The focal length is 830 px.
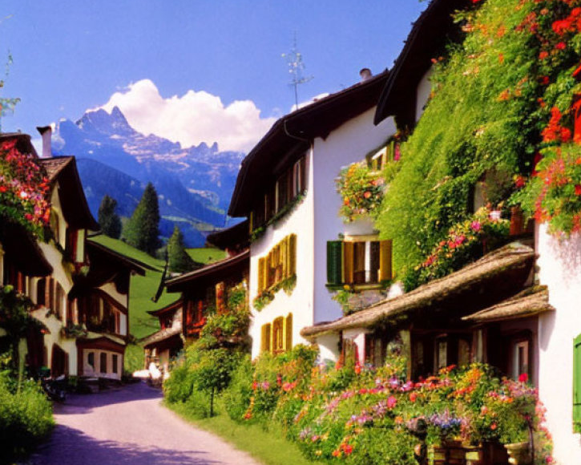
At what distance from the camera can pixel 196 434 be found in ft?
68.7

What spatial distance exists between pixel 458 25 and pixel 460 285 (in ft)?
19.8

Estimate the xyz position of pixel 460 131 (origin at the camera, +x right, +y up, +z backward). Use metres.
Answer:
(2.90, 1.71, -14.30)

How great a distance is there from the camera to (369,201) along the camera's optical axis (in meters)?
21.0

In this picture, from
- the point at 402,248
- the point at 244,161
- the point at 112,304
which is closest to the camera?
the point at 402,248

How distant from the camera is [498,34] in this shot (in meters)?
10.8

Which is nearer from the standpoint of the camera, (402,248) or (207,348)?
(402,248)

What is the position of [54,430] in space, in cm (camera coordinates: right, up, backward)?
(-577, -482, -2014)

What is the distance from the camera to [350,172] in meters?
21.3

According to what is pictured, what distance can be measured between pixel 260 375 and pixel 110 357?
1168 inches

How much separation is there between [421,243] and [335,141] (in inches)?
274

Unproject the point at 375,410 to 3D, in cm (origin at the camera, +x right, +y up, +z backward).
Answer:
(140, -293, -1368)

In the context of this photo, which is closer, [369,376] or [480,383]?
[480,383]

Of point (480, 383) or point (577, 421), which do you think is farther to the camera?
point (480, 383)

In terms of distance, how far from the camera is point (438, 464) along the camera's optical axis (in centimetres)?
1161

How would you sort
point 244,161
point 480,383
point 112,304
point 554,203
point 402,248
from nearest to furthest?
point 554,203 < point 480,383 < point 402,248 < point 244,161 < point 112,304

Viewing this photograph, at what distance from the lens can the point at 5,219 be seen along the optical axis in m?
20.4

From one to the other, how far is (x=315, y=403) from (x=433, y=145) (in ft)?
19.2

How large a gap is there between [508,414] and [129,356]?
6470 cm

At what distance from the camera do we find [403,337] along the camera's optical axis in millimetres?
16507

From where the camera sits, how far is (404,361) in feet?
52.9

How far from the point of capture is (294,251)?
78.0ft

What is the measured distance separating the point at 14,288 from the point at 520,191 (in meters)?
17.3
